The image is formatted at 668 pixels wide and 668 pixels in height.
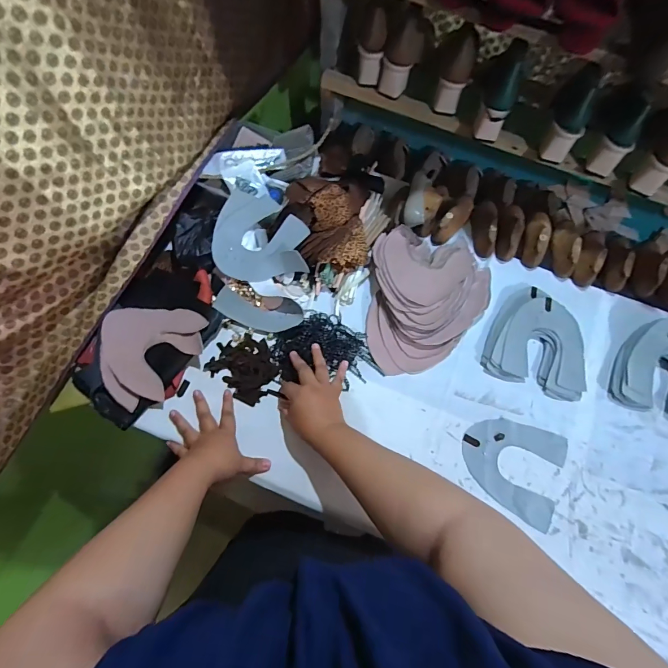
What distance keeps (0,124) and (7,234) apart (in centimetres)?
13.2

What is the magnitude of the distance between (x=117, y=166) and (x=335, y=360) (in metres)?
0.47

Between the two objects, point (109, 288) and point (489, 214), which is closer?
point (109, 288)

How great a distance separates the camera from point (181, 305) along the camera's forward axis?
69.4 centimetres

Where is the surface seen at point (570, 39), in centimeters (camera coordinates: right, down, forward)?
(35.1, -43.8, 55.9)

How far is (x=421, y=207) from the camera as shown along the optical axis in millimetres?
719

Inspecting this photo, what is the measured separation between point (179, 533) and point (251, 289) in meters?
0.42

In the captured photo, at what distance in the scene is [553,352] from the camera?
0.69 m

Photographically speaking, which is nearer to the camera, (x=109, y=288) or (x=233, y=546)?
(x=109, y=288)

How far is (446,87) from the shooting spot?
2.402 feet

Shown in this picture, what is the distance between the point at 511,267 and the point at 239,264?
1.763 ft

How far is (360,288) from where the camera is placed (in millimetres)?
746

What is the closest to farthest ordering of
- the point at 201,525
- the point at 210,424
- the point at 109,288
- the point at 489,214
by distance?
1. the point at 210,424
2. the point at 109,288
3. the point at 489,214
4. the point at 201,525

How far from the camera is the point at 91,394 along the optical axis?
0.60 m

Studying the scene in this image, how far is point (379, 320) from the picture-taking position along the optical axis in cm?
70.5

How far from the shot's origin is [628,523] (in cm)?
59.3

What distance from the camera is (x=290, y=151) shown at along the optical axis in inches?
31.28

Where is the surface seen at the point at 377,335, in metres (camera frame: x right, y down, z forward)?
(0.081, 0.004, 0.696)

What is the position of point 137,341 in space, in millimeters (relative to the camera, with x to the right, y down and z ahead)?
(-338, 12, 646)

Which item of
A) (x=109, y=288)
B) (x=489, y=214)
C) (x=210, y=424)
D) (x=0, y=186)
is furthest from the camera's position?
(x=489, y=214)

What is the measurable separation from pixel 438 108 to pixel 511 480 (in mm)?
717

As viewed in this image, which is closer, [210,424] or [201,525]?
[210,424]

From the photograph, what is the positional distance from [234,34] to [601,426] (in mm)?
986
